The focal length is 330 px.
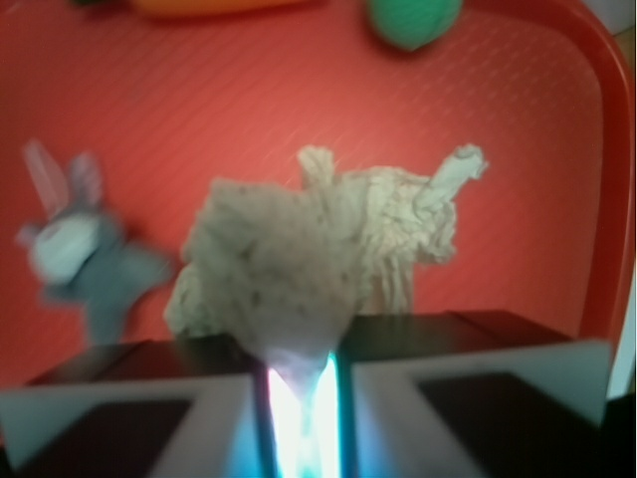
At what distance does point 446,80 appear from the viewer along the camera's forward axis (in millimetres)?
161

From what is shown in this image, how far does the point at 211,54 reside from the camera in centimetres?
15.8

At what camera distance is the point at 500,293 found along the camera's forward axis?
16.9 centimetres

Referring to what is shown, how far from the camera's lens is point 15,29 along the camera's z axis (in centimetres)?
15.4

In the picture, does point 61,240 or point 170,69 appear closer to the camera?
point 61,240

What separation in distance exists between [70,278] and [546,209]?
0.233 m

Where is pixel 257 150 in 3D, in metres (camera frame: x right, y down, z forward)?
(-0.022, -0.046, 0.162)

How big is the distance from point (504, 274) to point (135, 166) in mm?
198

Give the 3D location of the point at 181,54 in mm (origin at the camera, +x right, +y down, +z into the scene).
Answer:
(-60, -94, 158)

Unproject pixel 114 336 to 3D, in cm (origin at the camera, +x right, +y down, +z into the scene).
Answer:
(-8.4, 4.2, 14.4)

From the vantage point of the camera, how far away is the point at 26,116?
159mm

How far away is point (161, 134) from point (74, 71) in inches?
2.31

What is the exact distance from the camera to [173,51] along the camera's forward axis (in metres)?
0.157

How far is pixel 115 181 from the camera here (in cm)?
16.3

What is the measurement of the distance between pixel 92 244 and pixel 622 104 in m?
0.270

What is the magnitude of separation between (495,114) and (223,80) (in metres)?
0.138

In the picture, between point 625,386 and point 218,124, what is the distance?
11.47 inches

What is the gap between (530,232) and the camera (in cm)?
16.6

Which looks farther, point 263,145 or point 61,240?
point 263,145

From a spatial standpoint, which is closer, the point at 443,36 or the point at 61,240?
the point at 61,240

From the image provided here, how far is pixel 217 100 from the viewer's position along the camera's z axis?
0.160 meters
